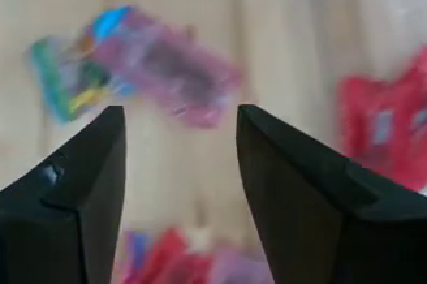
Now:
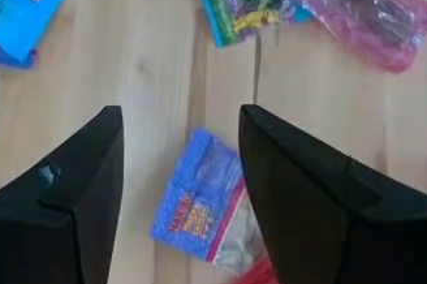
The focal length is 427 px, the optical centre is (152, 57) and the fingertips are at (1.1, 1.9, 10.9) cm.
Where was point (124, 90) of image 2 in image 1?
out of view
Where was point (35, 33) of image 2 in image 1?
out of view
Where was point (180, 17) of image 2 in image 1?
[26, 102]
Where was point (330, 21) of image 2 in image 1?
[151, 91]
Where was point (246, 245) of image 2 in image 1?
out of view
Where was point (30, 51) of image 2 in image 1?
out of view
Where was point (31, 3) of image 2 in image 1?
out of view
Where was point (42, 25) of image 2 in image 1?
out of view
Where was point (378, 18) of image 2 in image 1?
[191, 84]
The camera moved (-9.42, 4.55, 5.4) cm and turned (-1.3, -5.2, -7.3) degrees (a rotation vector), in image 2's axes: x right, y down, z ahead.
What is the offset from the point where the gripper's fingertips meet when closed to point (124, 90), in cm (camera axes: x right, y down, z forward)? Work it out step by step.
Same point in image 1: out of view, so can't triangulate
Estimated depth ≈ 29.6 cm
Right of the camera = (x − centre x) × depth ÷ focal length = (124 − 152) × 29.6 ÷ 427 = -1.9 cm
Down from the camera = (y − centre y) × depth ÷ focal length = (90 − 57) × 29.6 ÷ 427 = 2.3 cm
From the fingertips = (right, down, depth) − fingertips = (-1.9, 2.3, 29.6) − (1.1, 1.9, 10.9) = (-3.0, 0.4, 18.7) cm
Between the fingers? no
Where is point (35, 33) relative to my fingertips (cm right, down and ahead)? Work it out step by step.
Same point in image 1: out of view, so can't triangulate
Estimated depth ≈ 30.0 cm
Right of the camera = (x − centre x) × depth ÷ focal length = (35 − 152) × 30.0 ÷ 427 = -8.2 cm
Down from the camera = (y − centre y) × depth ÷ focal length = (33 − 57) × 30.0 ÷ 427 = -1.7 cm
From the fingertips = (right, down, depth) − fingertips = (-8.2, -1.7, 30.0) − (1.1, 1.9, 10.9) = (-9.3, -3.6, 19.1) cm
Between the fingers? no
